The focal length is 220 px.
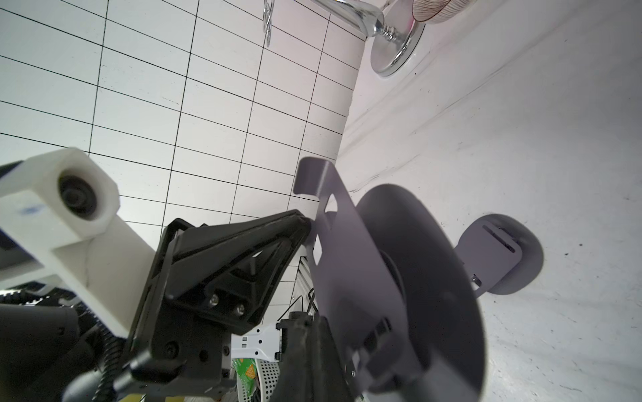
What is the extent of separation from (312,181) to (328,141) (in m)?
0.652

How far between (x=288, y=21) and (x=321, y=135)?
310mm

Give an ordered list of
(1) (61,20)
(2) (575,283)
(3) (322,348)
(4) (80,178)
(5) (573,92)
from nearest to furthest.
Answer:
(3) (322,348), (4) (80,178), (2) (575,283), (5) (573,92), (1) (61,20)

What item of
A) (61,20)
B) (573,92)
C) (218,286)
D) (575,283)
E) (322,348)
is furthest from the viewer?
(61,20)

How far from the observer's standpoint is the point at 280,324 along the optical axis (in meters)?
0.439

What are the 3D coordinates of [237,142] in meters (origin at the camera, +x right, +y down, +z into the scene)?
(-0.212, -0.155, 0.646)

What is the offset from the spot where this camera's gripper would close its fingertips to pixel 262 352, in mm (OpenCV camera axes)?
(-90, 207, 316)

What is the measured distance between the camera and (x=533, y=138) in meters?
0.256

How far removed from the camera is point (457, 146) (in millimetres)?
337

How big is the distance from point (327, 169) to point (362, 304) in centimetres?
6.0

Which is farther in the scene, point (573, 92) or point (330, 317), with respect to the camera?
point (573, 92)

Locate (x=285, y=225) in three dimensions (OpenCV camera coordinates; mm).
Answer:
(-16, 14, 131)

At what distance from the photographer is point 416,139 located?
1.355 feet

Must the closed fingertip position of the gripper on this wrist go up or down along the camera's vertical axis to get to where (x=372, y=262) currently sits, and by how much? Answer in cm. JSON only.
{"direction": "up", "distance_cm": 3.1}

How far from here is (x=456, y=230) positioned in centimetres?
31.7

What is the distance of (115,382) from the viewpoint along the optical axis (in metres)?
0.104

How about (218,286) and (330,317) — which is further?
(218,286)

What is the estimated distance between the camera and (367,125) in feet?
1.847

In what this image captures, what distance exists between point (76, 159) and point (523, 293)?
376 mm

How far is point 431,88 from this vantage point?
0.401 metres

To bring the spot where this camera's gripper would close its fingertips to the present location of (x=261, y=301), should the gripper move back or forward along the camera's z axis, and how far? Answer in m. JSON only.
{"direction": "forward", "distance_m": 0.051}

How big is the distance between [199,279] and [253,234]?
0.035 m

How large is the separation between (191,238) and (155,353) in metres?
0.057

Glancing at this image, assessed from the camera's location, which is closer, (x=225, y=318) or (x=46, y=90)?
(x=225, y=318)

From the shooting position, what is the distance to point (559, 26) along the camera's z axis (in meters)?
0.252

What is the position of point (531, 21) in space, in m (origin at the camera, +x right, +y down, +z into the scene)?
(0.272, -0.207, 0.278)

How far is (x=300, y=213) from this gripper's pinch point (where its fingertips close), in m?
0.060
